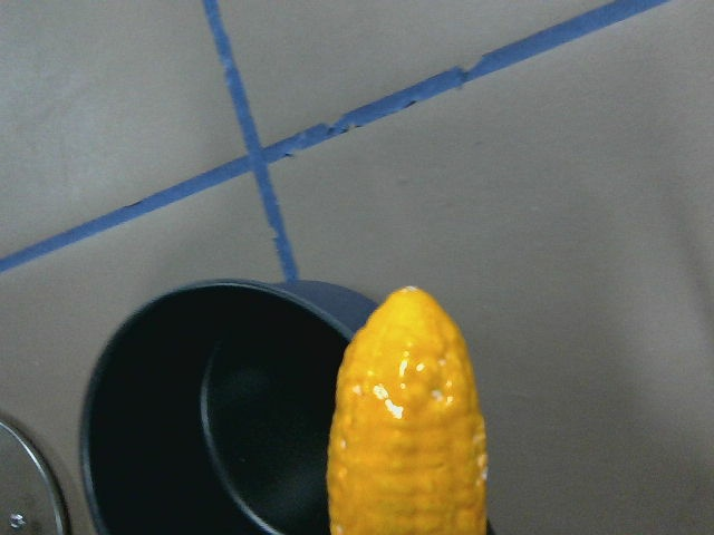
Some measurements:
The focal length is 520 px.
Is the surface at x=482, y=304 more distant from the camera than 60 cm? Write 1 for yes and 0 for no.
0
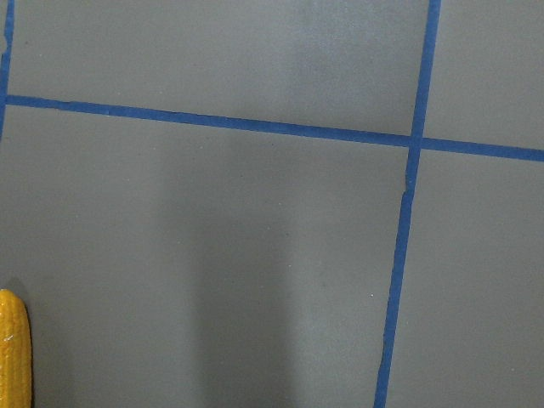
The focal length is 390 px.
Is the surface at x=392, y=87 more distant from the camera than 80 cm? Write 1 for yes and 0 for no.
0
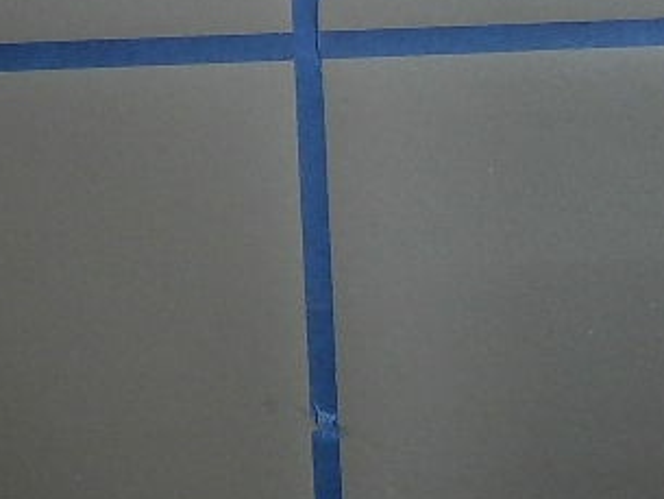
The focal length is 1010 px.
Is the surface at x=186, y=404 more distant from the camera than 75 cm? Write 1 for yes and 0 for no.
0
